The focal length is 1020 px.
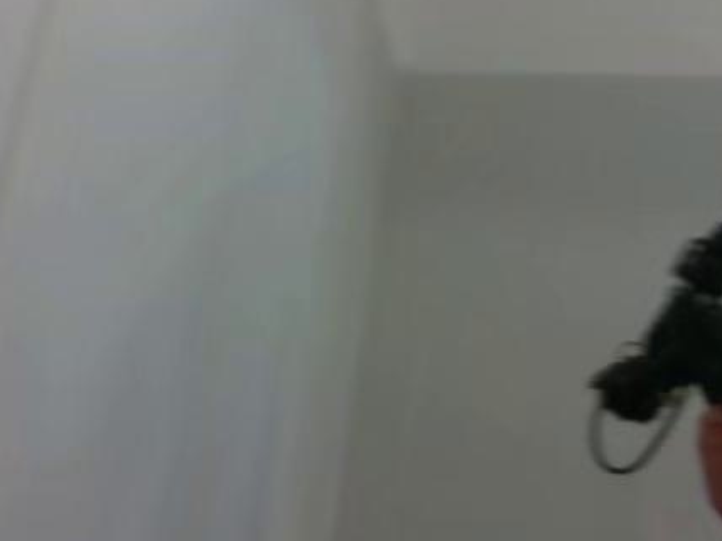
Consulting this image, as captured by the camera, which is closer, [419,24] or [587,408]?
[587,408]

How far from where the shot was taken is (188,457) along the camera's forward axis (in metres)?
0.912

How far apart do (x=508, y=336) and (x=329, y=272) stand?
356mm

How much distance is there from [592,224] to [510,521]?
480mm

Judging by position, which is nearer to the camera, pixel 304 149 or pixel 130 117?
pixel 130 117

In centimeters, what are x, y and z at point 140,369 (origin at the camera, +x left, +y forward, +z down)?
(17.5, 80.6, 7.9)

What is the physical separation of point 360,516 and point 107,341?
2.835 ft

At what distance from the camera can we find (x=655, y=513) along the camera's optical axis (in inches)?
58.15

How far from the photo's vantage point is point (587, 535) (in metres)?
1.476

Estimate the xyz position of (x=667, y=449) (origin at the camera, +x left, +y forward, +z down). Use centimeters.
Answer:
(-43.9, 150.7, 25.9)

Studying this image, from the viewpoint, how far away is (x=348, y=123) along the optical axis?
1.417m

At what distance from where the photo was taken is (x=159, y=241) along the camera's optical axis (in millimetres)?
829

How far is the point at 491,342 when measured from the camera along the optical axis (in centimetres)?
158.5

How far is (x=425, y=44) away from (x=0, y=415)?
127.0 cm

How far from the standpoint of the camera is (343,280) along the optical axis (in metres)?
1.449

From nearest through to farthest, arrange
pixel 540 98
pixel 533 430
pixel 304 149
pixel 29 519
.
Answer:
pixel 29 519 < pixel 304 149 < pixel 533 430 < pixel 540 98

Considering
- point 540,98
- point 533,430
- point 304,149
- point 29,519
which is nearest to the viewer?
point 29,519

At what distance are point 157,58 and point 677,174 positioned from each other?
107.6 centimetres

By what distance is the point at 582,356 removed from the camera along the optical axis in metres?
1.565

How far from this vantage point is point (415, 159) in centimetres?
170.5

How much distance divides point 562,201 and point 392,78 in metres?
0.333

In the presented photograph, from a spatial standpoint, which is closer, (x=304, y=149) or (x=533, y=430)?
(x=304, y=149)

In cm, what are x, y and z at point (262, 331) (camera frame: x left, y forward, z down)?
(10.7, 110.5, 6.6)
